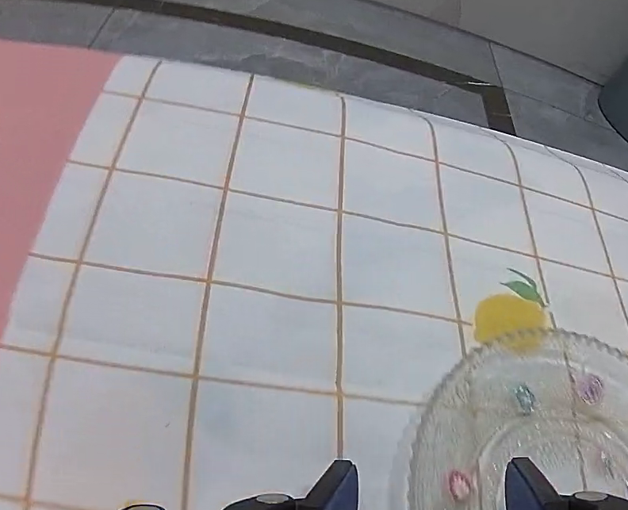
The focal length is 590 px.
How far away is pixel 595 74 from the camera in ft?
4.237

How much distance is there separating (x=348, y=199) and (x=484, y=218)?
69 mm

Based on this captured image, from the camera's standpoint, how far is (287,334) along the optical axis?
8.23 inches

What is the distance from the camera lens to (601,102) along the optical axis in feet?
4.162

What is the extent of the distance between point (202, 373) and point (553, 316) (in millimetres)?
156

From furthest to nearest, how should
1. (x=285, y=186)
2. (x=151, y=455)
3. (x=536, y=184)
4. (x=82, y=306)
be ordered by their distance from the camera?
(x=536, y=184) → (x=285, y=186) → (x=82, y=306) → (x=151, y=455)

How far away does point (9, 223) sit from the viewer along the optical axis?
0.207m

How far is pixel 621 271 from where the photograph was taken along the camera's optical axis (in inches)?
11.15

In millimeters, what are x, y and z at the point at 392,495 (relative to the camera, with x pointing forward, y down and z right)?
(181, 78, 24)

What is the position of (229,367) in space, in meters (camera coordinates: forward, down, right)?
(0.196, 0.037, -0.029)

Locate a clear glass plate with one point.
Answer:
(565, 430)

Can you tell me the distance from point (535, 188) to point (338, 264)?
0.135m

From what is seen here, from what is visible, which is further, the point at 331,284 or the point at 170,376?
the point at 331,284

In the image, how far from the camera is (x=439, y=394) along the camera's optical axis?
0.683ft

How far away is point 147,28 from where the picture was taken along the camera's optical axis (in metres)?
0.975

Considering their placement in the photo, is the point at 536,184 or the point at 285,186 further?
the point at 536,184

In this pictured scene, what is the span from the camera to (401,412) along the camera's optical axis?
0.659ft

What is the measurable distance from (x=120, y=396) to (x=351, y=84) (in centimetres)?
90.5

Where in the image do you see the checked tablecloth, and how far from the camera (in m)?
[276,247], 0.231 m
